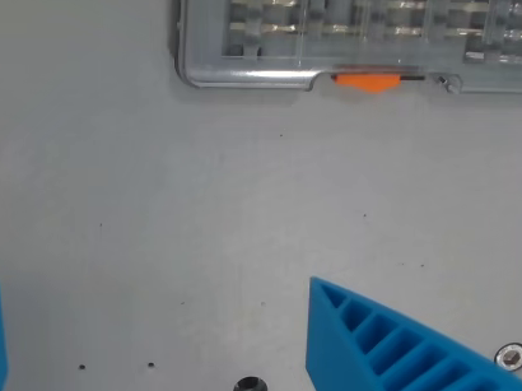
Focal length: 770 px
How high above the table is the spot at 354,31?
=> 1.7 centimeters
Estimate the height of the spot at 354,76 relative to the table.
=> 1.6 centimeters
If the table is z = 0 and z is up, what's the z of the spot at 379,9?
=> 1.6 centimeters
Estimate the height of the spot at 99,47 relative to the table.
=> 0.0 centimeters
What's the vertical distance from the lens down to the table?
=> 34.6 centimeters
